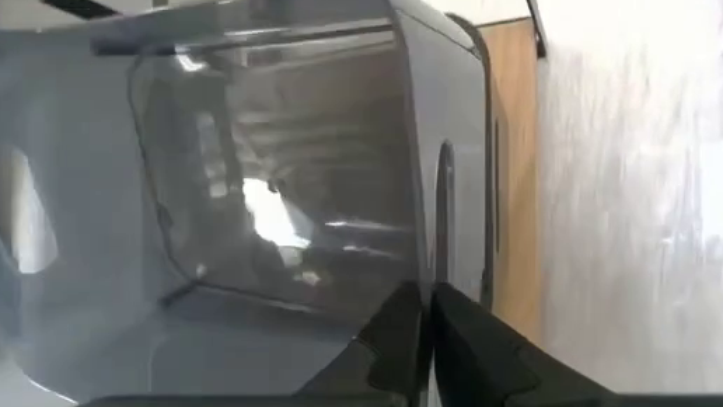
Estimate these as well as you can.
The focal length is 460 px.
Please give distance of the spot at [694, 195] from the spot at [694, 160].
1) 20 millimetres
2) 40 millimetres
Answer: 1)
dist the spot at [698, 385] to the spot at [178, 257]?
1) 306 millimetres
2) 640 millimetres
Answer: 1)
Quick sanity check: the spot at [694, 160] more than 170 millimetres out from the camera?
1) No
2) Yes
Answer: 2)
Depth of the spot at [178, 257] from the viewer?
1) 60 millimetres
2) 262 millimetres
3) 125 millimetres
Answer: 2)
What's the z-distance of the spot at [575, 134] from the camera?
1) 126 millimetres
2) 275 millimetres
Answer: 2)
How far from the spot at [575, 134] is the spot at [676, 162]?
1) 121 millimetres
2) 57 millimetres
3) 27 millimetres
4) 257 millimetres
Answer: 2)
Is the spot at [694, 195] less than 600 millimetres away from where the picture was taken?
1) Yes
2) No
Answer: 1)
